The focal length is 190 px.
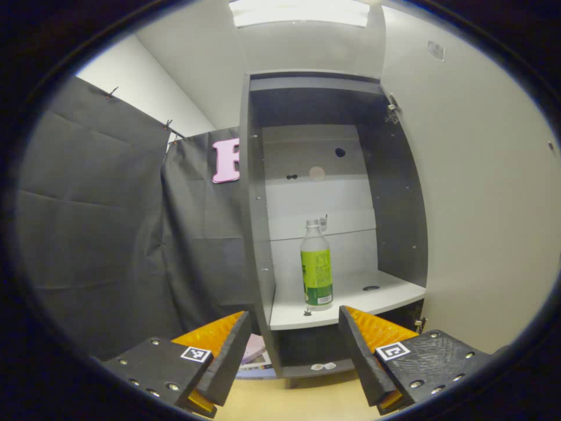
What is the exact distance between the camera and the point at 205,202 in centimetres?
108.9

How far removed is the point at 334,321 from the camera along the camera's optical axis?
31.7cm

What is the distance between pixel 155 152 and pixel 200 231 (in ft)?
2.287

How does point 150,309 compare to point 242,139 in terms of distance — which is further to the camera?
point 150,309

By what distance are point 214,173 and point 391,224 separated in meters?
1.055

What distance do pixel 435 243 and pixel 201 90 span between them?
11.547 ft

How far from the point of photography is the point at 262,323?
0.967 feet

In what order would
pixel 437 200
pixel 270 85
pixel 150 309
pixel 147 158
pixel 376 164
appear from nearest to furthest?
pixel 437 200
pixel 270 85
pixel 376 164
pixel 150 309
pixel 147 158

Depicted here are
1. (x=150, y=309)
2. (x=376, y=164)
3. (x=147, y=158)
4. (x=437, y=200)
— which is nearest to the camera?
(x=437, y=200)

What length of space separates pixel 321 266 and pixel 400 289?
248 millimetres

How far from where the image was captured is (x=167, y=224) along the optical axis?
1.029m

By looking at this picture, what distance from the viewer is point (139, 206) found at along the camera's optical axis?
0.854m

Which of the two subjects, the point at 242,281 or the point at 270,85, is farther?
the point at 242,281

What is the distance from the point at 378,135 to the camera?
49.6 cm

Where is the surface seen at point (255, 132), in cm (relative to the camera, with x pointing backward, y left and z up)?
(-44.9, 6.7, 23.2)

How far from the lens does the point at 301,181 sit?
2.103 feet

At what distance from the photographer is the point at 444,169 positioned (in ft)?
0.803

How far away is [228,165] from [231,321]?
1167 millimetres

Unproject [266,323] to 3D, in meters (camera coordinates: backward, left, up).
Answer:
(-0.295, 0.029, -0.242)

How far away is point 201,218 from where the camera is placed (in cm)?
105.7

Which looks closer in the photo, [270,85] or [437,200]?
[437,200]

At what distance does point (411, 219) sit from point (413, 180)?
0.111 metres

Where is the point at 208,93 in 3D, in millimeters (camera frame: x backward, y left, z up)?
(-2417, 1251, 2264)
